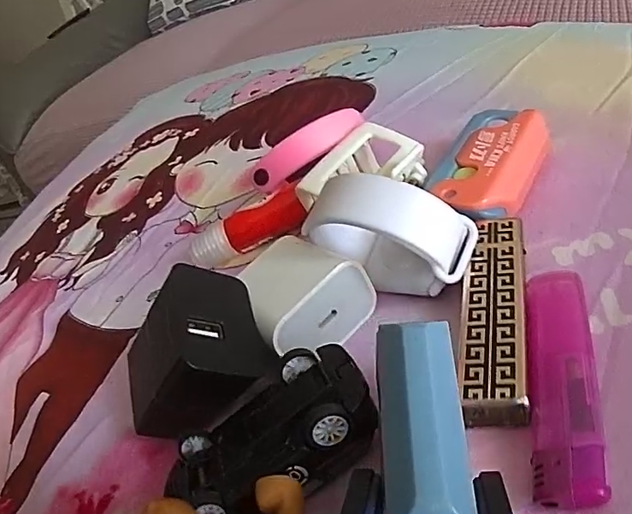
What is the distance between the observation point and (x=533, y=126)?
210 millimetres

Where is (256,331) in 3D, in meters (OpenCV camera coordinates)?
(-0.020, 0.024, 0.175)

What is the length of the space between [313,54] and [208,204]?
0.221 meters

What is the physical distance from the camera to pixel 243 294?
18.5cm

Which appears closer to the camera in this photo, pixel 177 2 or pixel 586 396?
pixel 586 396

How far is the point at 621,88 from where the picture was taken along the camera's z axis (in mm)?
238

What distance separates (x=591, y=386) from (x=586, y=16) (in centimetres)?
37.0

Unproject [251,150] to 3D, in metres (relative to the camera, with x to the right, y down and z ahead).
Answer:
(-0.043, -0.069, 0.337)

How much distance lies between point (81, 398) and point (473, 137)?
8.43 inches

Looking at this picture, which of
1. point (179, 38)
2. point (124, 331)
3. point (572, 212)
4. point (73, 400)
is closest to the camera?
point (572, 212)

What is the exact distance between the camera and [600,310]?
14.9 cm

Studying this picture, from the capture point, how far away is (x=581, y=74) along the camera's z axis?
10.34 inches

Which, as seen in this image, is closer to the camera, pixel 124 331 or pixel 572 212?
pixel 572 212

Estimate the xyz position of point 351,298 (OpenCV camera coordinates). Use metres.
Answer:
(0.013, 0.015, 0.185)

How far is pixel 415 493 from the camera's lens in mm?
93

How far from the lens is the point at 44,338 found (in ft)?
0.934

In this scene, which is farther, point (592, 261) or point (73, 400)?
point (73, 400)

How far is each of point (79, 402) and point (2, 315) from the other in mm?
169

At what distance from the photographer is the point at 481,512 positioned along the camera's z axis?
0.090 meters

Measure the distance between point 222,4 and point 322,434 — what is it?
1120 mm

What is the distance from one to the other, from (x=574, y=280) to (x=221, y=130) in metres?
0.292

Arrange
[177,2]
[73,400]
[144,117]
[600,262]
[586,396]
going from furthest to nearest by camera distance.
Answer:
[177,2]
[144,117]
[73,400]
[600,262]
[586,396]

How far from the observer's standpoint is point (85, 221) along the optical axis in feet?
1.260
